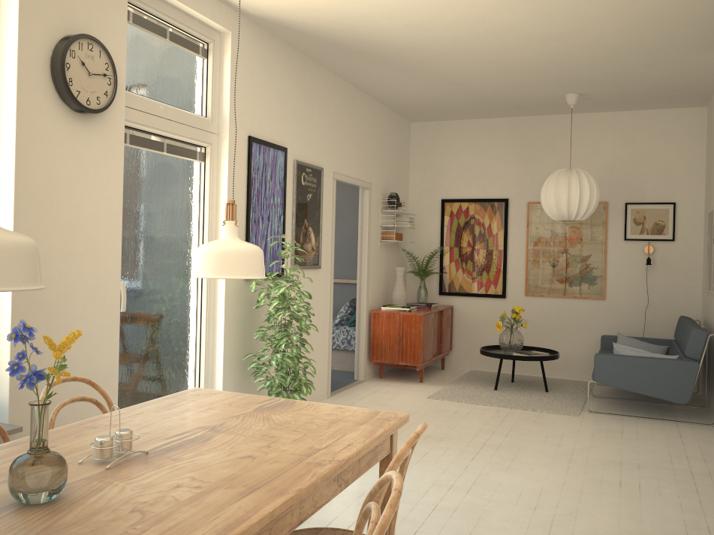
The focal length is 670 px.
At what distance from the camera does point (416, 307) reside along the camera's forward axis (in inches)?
272

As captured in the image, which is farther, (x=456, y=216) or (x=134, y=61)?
(x=456, y=216)

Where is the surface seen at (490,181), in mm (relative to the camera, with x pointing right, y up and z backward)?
(1535, 993, -7656)

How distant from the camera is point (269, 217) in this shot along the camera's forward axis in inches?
192

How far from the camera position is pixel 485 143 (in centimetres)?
767

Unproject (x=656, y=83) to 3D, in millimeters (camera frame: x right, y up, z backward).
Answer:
(2686, 1650, -5982)

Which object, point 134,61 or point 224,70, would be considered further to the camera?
point 224,70

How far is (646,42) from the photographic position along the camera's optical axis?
485 cm

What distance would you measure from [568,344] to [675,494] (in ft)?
11.9

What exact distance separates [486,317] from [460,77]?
293 cm

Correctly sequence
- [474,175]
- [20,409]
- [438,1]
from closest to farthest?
[20,409], [438,1], [474,175]

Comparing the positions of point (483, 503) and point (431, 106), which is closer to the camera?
point (483, 503)

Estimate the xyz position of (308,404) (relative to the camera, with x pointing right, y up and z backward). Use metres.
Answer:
(-0.18, -0.49, -2.41)

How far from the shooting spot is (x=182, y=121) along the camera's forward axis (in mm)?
4040

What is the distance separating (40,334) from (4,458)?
4.69 ft

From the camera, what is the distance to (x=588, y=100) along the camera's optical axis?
666 centimetres

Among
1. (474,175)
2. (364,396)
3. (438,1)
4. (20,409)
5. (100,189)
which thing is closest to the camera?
(20,409)

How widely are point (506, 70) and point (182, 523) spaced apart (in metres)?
5.10

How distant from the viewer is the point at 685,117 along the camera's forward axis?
6899mm

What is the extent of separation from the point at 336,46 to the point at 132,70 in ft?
6.22

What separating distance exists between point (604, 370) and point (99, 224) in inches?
164

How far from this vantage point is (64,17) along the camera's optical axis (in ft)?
10.1

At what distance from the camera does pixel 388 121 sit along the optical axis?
7.26 metres
